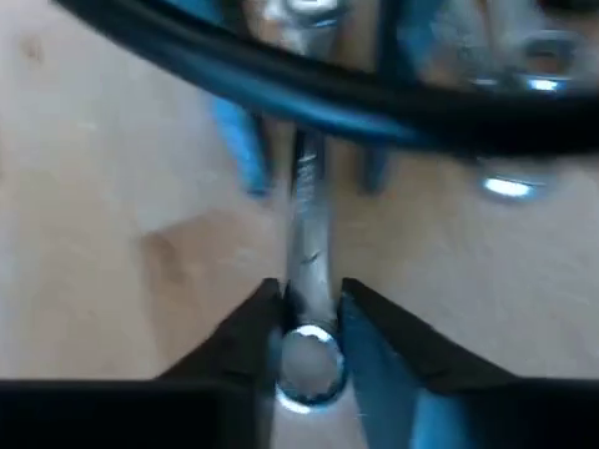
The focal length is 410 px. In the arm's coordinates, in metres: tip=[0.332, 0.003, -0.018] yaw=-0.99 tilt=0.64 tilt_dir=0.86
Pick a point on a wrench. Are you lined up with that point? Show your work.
Wrench: pixel (307, 270)
Spot straight below the gripper: (317, 298)
Offset right in the image ≈ -0.001 m
Offset up in the image ≈ 0.006 m
Image right, in the arm's axes = (cos(yaw), sin(yaw)) = (cos(-0.99), sin(-0.99)) = (0.549, -0.836)
Image up, in the arm's axes = (-sin(yaw), cos(yaw)) = (0.836, 0.549)
Move = offset right * image right + offset up * image up = -0.001 * (0.549, -0.836) + 0.006 * (0.836, 0.549) = (0.004, 0.004) m
New position = tip + move = (0.332, 0.003) + (0.004, 0.004) = (0.336, 0.007) m
Length of the move = sqrt(0.004^2 + 0.004^2) = 0.006 m
Lined up (within 0.02 m)? 0.006 < 0.02, so yes
